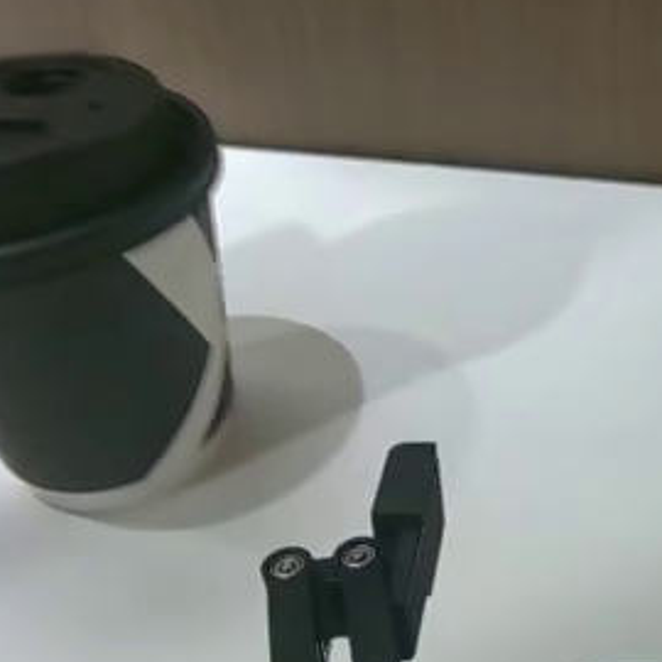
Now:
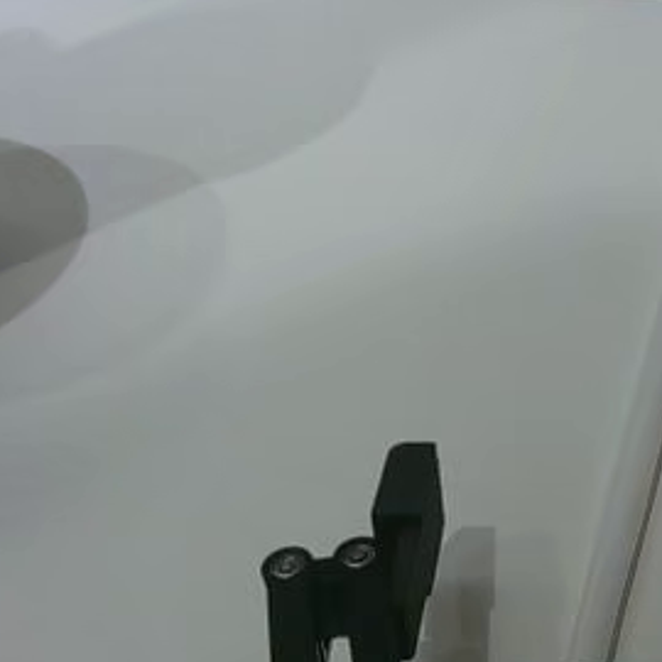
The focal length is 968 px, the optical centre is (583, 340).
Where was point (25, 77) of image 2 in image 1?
[302, 266]
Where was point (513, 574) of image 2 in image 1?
out of view
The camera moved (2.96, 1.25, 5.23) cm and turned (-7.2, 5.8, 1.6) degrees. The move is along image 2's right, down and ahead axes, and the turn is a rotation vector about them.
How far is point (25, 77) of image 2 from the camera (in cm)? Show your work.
In image 1: (302, 266)
Lens distortion: too large to triangulate
Depth by eye: about 30.2 cm
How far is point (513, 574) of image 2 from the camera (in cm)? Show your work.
In image 1: out of view, so can't triangulate
Depth by eye: about 19.5 cm
